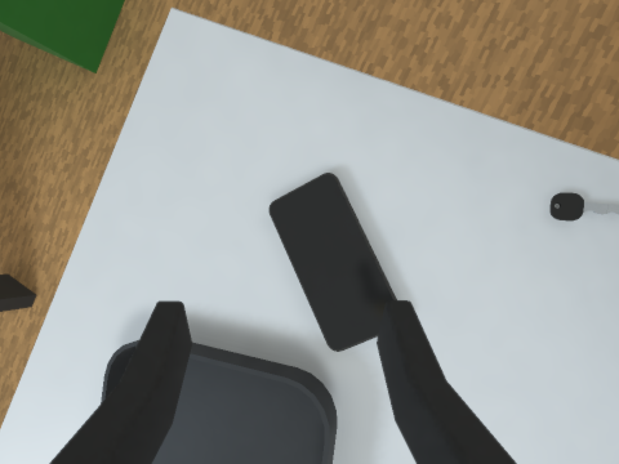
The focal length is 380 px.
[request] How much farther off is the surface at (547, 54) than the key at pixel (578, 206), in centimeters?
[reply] 85.2 cm.
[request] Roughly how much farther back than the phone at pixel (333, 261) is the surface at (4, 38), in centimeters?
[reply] 141.6 cm.
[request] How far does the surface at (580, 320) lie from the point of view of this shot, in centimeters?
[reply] 28.2 cm.
